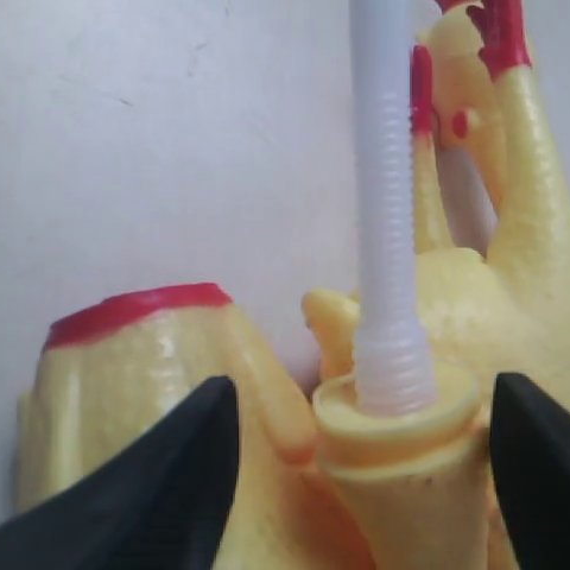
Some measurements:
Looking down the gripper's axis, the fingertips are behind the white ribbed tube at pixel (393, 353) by 0.006 m.
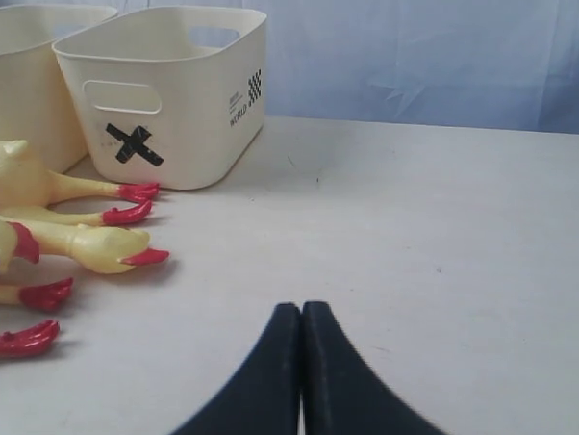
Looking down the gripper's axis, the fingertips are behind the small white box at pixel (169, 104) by 0.355 m.
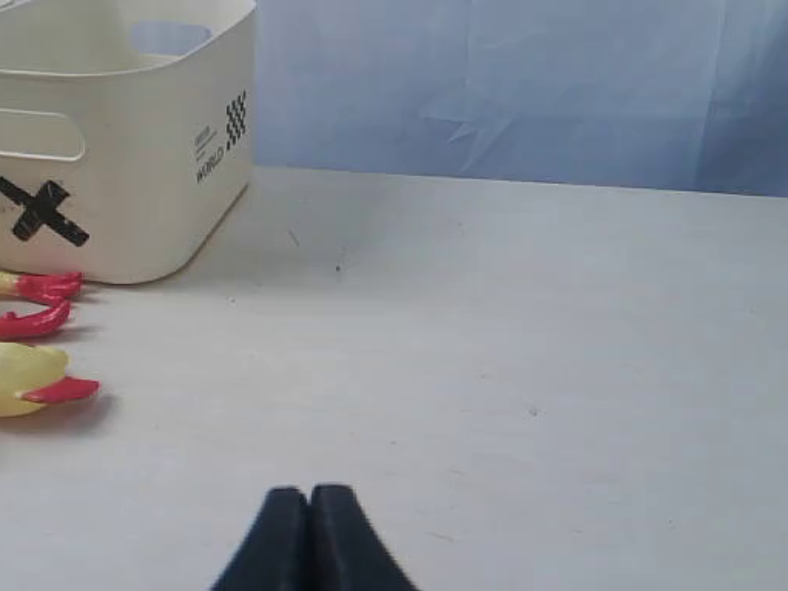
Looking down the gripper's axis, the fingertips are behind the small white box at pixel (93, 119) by 0.349 m.
